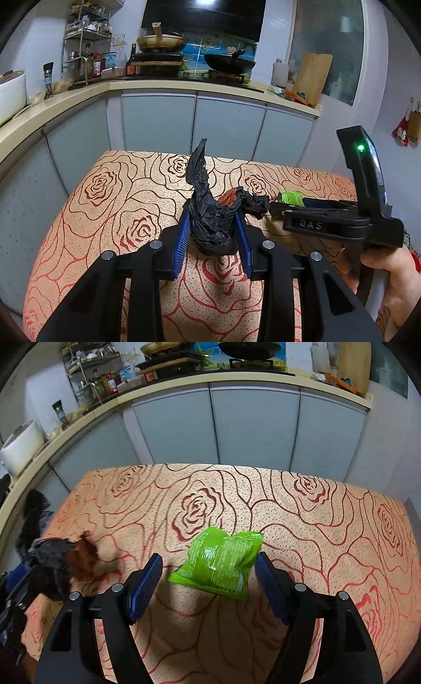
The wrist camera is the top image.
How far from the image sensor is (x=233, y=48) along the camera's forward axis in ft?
2.52

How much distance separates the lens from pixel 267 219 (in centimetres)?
21.1

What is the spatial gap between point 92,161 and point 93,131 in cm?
12.8

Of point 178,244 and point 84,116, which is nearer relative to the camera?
point 178,244

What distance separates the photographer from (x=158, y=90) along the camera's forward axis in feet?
2.09

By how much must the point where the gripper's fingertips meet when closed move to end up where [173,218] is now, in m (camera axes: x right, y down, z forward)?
(-0.044, 0.020, 0.063)

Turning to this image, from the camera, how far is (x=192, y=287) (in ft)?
0.42

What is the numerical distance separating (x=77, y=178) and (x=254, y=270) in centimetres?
61.6

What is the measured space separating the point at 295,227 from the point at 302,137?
0.96 metres

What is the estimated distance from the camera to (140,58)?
0.62 m

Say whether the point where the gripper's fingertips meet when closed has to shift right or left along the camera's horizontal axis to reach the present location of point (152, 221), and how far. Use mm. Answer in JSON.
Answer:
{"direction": "left", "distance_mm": 70}

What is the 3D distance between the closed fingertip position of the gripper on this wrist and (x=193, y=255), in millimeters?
60

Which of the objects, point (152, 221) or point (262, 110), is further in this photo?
point (262, 110)

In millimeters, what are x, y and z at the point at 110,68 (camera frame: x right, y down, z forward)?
(-667, -711, 753)

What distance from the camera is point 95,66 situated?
0.64m

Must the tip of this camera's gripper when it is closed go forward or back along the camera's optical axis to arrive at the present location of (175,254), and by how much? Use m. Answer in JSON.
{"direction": "back", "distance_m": 0.062}

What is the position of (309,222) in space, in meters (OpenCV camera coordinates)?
(0.088, 0.042, 0.119)

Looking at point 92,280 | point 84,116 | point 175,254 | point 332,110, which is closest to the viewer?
point 92,280

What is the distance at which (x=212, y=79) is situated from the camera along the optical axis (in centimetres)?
79.2

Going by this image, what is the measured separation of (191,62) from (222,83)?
50.4 cm

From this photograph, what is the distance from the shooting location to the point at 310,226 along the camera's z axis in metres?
0.12

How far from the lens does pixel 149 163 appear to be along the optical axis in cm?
27.8

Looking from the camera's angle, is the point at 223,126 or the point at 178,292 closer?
the point at 178,292

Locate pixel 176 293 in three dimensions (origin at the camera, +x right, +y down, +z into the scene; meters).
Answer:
(-0.031, 0.111, 0.120)

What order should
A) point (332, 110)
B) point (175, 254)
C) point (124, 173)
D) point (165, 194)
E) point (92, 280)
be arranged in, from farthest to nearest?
point (332, 110)
point (124, 173)
point (165, 194)
point (175, 254)
point (92, 280)

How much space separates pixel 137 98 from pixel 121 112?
109 mm

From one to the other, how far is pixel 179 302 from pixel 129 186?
17.8 centimetres
